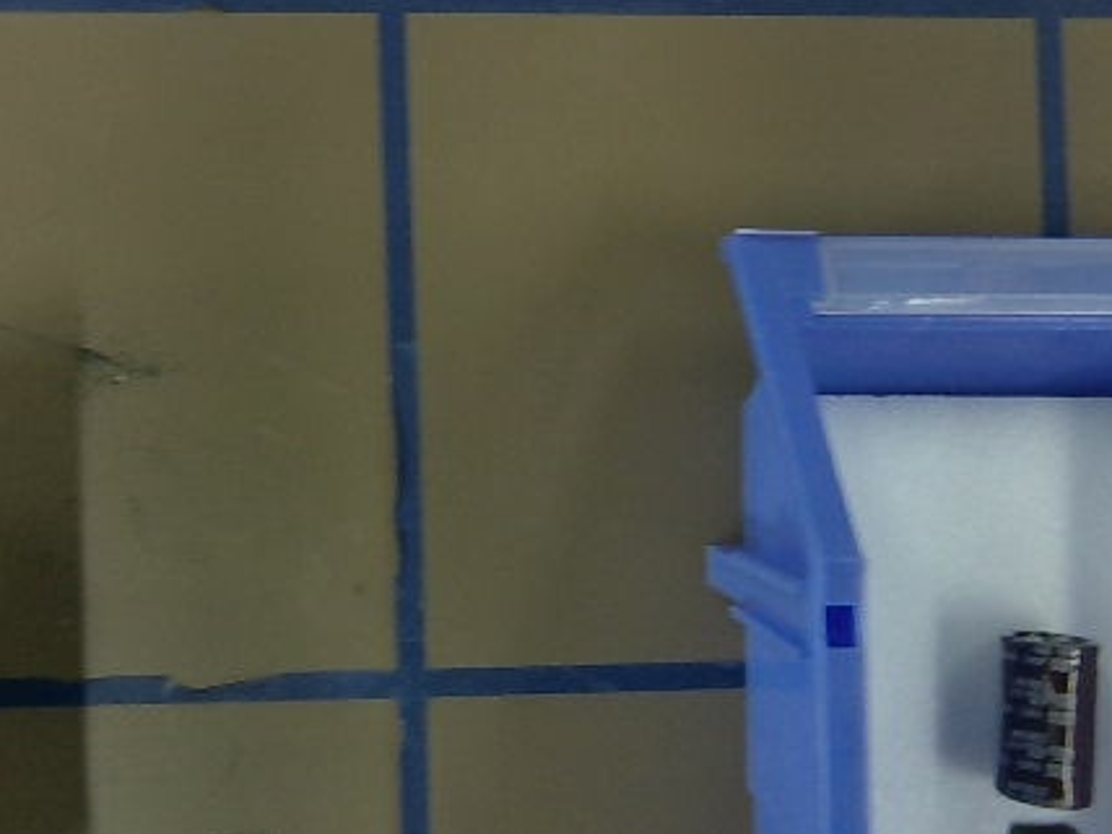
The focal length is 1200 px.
What is the length of the capacitor at (x=1045, y=752) at its widest or tallest, whichever is longer in inches? Roughly is fine. Tell me briefly. -> About 2 inches.
would the capacitor at (x=1045, y=752) be more than 0.5 inches across
True or false? -> true
